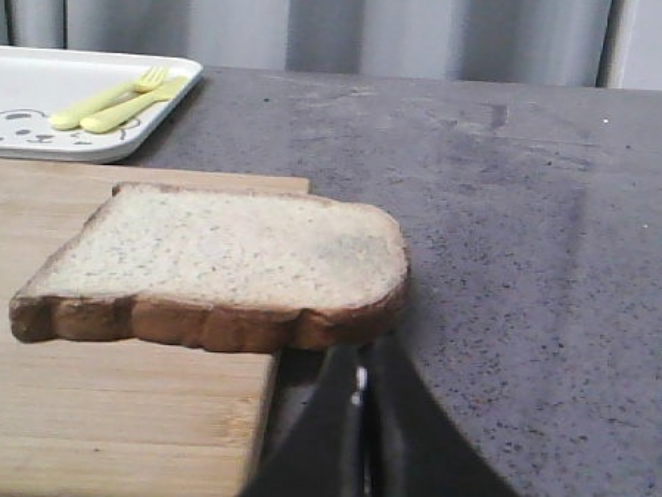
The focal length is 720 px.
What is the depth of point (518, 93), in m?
0.698
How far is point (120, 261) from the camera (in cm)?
27.9
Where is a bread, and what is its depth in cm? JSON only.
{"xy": [214, 270], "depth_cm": 27.9}
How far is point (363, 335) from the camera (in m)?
0.266
